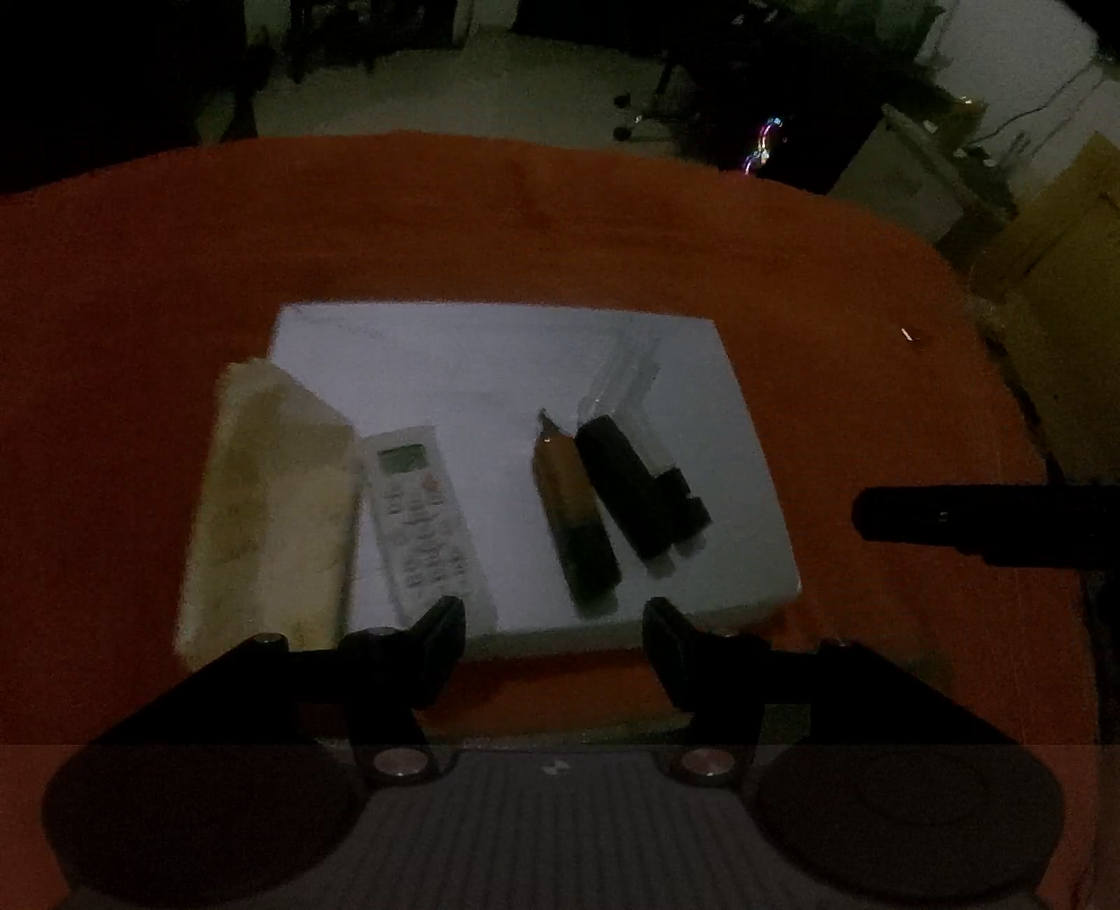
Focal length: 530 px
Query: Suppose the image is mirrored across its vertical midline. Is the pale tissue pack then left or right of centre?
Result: right
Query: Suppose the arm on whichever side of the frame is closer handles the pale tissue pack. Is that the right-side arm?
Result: no
